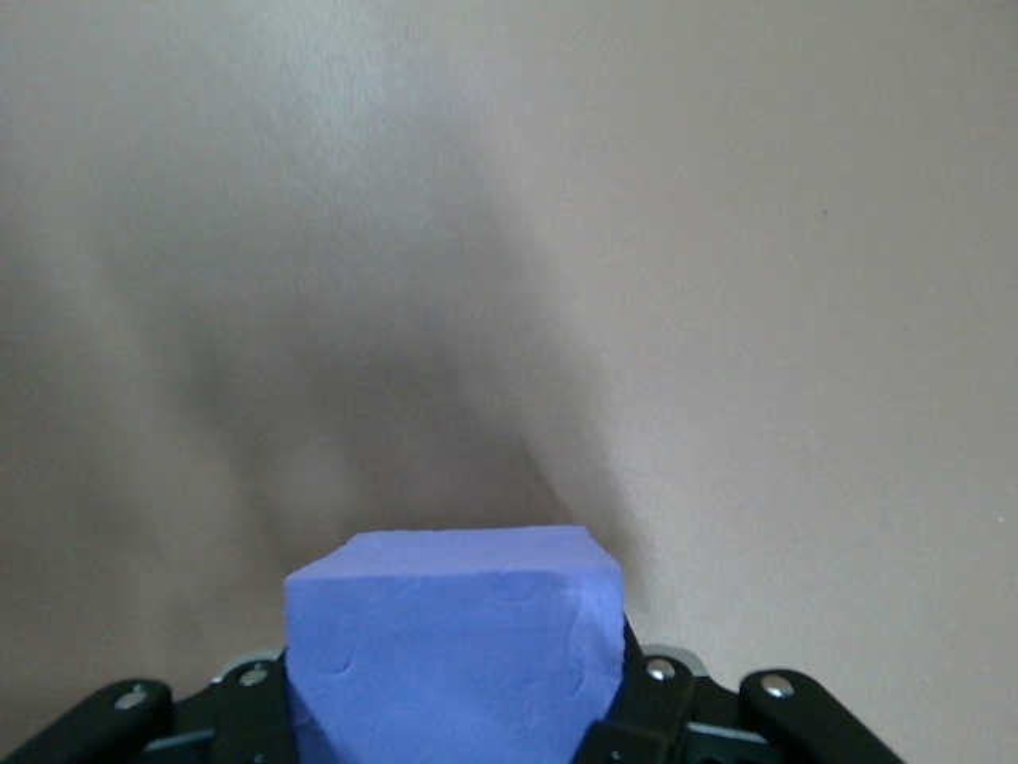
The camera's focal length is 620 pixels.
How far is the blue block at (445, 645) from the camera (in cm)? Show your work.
Physical span ≈ 5.8 cm
Edge pixels: (288, 645), (622, 645)
Span in the image = 622 − 288 = 334 px
Depth = focal length × physical span ÷ span in the image = 620 × 5.8 ÷ 334 = 10.8 cm
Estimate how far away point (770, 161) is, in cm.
19.5
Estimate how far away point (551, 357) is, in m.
0.186
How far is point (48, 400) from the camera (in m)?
0.176
